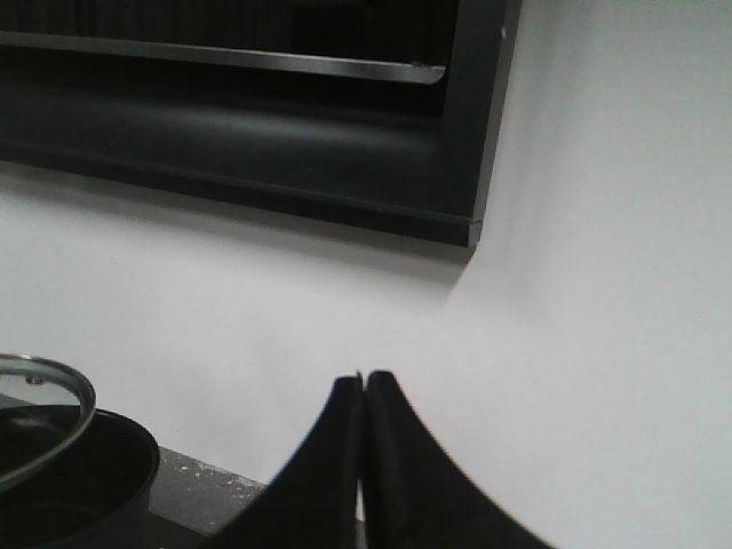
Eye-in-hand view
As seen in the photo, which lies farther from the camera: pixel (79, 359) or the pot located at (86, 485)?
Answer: That's pixel (79, 359).
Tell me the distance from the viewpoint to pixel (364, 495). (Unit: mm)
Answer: Depth: 97mm.
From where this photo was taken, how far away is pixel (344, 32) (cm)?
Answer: 45.3cm.
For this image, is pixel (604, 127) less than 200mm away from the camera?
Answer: no
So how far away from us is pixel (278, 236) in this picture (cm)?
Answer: 55.3cm.
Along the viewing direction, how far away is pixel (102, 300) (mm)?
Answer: It's about 645mm away.
